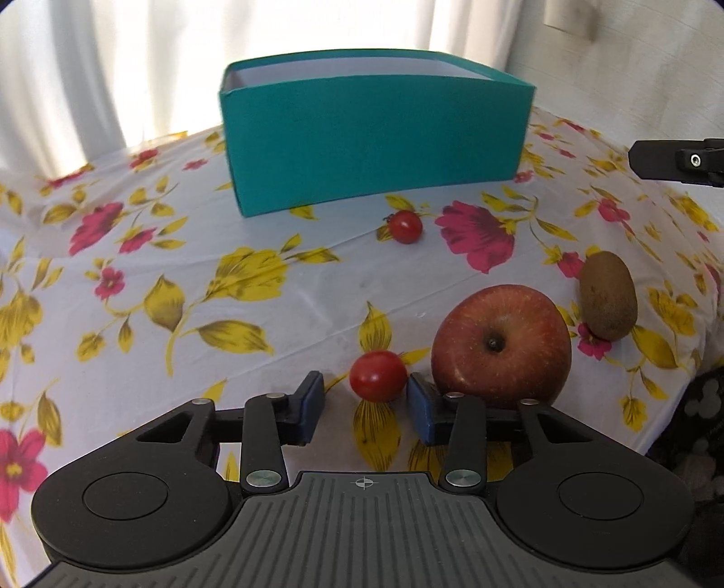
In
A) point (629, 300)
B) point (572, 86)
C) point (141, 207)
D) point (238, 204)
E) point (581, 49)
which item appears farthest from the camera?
point (572, 86)

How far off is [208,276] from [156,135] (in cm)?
34.1

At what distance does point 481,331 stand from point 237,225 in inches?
8.21

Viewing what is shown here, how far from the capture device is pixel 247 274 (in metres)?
0.22

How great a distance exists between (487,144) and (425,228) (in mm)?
118

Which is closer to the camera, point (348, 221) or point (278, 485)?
point (278, 485)

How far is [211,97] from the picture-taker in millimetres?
398

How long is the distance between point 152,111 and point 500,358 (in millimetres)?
510

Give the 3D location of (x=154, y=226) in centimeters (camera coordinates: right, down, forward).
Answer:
(-19.0, -6.5, 26.2)

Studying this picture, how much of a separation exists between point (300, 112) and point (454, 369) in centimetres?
19.9

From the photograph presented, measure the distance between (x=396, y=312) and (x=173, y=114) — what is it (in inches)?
17.35

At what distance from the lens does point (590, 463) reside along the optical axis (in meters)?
0.06

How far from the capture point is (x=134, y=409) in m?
0.15

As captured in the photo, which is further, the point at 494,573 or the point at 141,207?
the point at 141,207

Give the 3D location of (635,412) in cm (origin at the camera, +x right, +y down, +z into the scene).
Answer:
(16.8, 7.0, 14.9)

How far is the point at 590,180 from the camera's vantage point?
13.91 inches

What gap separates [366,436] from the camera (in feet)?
0.49

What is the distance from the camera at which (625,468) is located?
51mm

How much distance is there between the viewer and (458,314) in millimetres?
144

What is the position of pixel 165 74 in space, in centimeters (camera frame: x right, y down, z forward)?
(-26.9, -30.8, 32.9)

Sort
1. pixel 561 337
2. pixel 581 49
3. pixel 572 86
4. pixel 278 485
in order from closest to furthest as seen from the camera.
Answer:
1. pixel 278 485
2. pixel 561 337
3. pixel 581 49
4. pixel 572 86

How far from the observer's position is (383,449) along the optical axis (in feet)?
0.48

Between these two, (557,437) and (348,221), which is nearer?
(557,437)
